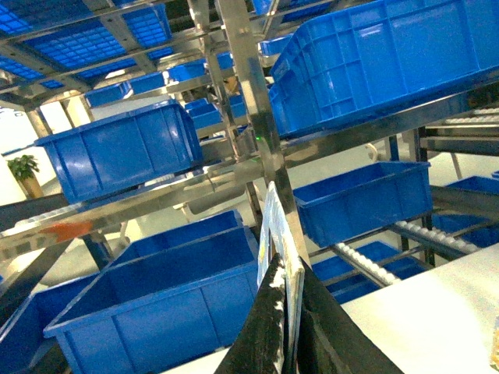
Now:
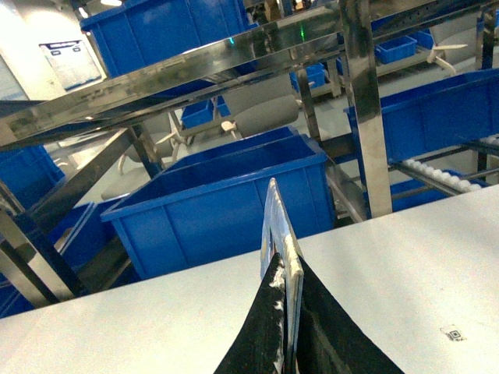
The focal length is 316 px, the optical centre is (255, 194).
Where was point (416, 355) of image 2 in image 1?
out of view
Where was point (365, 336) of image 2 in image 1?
on the gripper
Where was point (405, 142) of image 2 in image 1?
[335, 228]
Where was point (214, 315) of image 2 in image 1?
out of view
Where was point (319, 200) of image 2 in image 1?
hidden
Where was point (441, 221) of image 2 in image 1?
[362, 319]
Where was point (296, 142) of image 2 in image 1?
[240, 233]
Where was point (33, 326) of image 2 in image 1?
out of view
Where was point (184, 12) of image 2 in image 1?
[135, 134]
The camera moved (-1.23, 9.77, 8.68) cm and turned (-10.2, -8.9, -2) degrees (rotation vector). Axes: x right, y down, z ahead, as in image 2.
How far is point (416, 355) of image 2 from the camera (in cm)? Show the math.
Same point in image 1: out of view, so can't triangulate
Depth by eye ~ 34.5 cm
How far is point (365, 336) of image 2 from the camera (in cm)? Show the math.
Same point in image 1: it moves with the camera, so can't triangulate
Depth by eye ~ 6.6 cm
